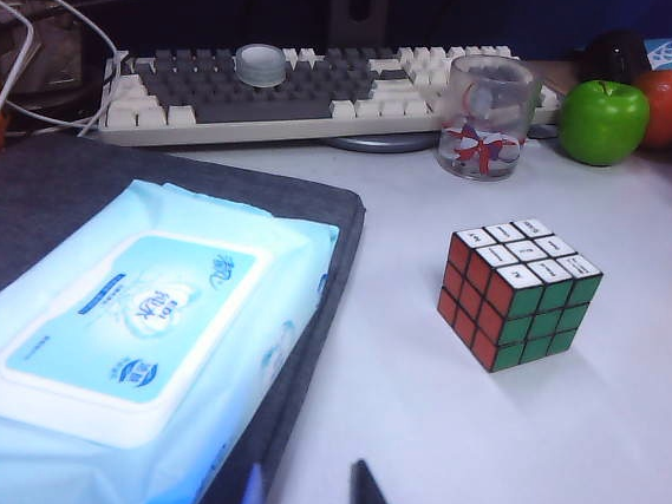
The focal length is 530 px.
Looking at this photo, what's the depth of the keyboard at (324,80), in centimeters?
53.1
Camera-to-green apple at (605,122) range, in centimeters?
48.9
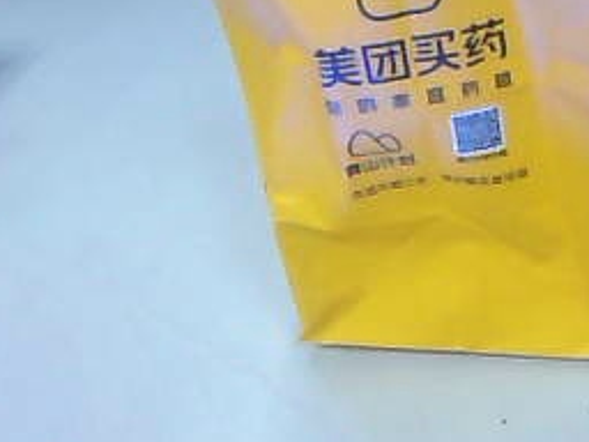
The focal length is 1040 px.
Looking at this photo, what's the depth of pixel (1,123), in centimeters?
46.1
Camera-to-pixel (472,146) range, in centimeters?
25.2
